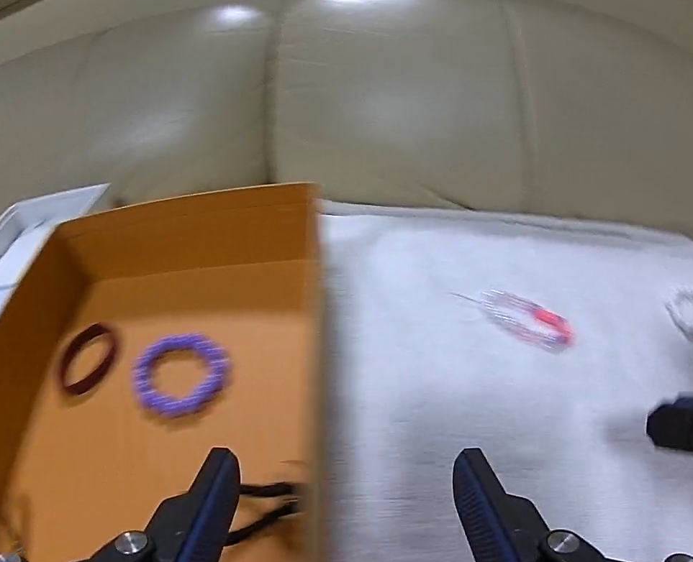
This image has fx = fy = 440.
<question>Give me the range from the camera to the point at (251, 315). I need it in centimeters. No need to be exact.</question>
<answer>27 cm.</answer>
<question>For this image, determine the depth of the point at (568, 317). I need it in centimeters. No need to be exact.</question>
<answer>I'd estimate 27 cm.</answer>
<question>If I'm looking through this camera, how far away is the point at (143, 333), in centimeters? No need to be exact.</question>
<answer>About 26 cm.</answer>
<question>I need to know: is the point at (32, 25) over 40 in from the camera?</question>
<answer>no</answer>
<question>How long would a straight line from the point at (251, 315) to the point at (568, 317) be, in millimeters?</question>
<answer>Straight line: 209 mm.</answer>
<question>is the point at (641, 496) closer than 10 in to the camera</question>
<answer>yes</answer>
